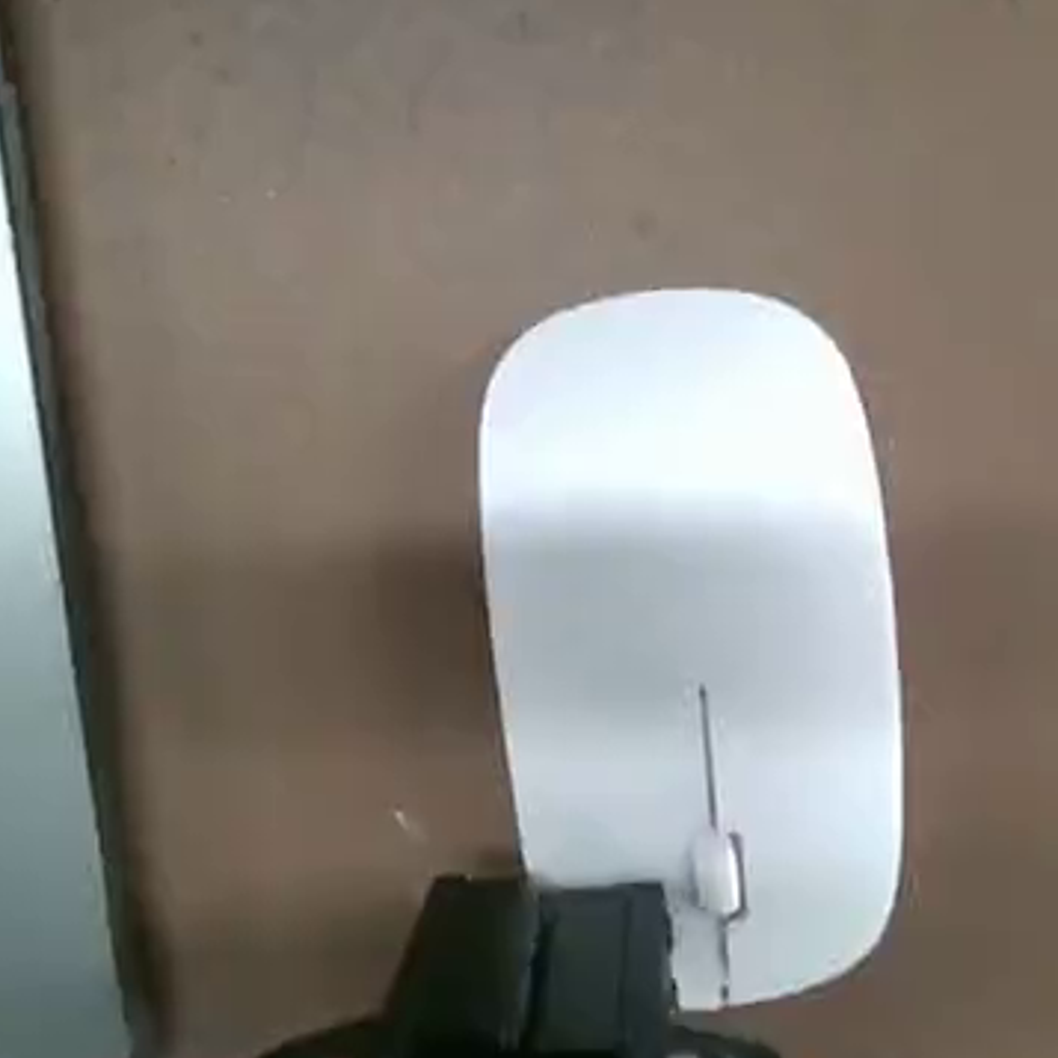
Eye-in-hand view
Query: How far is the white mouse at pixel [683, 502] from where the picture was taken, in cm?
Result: ~17 centimeters
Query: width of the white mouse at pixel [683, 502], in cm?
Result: ~6 centimeters
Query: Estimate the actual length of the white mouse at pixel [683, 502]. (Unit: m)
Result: ~0.11 meters
